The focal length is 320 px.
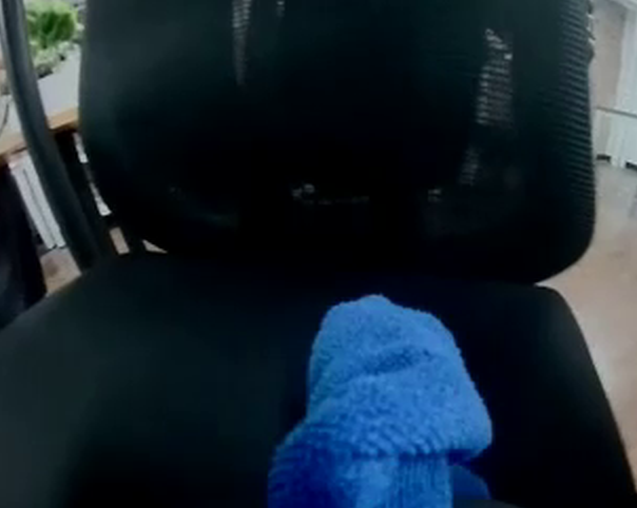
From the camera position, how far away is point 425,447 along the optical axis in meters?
0.057

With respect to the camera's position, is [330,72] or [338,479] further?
[330,72]

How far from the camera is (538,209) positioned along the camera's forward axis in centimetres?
20.0

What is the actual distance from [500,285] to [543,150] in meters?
0.106

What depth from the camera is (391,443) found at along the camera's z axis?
57mm

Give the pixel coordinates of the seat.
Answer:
[119,403]

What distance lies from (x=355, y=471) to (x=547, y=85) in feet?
0.751

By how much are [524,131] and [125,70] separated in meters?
0.332

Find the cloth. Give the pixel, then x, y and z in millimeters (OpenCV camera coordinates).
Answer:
(380,466), at (12, 44, 56)

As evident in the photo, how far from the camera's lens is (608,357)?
0.692 m

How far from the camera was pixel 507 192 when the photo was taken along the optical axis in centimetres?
20.7

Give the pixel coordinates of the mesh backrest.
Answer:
[349,47]

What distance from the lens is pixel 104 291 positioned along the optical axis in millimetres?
297

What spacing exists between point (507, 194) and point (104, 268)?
1.286 ft

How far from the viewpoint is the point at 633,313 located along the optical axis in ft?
2.766

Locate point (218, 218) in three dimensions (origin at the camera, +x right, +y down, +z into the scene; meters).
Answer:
(-0.096, -0.036, 0.312)

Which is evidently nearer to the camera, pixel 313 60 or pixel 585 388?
pixel 585 388

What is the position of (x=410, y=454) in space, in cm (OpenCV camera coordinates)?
(1.9, 4.2, 5.7)

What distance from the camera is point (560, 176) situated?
0.181 m

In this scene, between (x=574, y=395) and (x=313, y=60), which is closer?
(x=574, y=395)
